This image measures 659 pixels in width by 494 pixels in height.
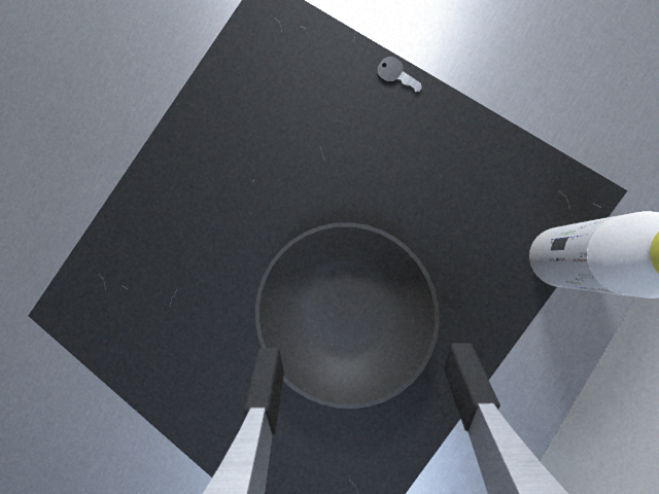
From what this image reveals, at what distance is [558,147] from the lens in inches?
9.34

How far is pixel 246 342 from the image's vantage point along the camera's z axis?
0.847 ft

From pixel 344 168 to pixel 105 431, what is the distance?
310 mm

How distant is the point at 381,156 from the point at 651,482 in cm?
108.9

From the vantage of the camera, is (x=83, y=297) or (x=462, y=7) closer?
(x=462, y=7)

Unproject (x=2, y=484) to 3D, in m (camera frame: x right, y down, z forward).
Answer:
(-0.297, 0.216, 0.279)

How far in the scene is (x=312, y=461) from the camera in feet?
0.809

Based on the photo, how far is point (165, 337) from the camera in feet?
0.876

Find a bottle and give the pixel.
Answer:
[601, 255]

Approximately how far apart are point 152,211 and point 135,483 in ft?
0.773

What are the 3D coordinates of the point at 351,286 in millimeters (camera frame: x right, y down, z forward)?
(18, 32, 246)

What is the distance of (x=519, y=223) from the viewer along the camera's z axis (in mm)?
237

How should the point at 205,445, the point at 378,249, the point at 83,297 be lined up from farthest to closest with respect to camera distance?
the point at 83,297 → the point at 205,445 → the point at 378,249

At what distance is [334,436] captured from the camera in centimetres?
24.6

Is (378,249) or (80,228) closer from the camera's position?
(378,249)

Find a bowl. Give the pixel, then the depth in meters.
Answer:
[348,315], 0.245 meters

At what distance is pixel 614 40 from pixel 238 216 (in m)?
0.327

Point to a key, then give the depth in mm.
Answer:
(396, 73), 252 mm

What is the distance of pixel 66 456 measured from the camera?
273 millimetres

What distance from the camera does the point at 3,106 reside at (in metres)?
0.300
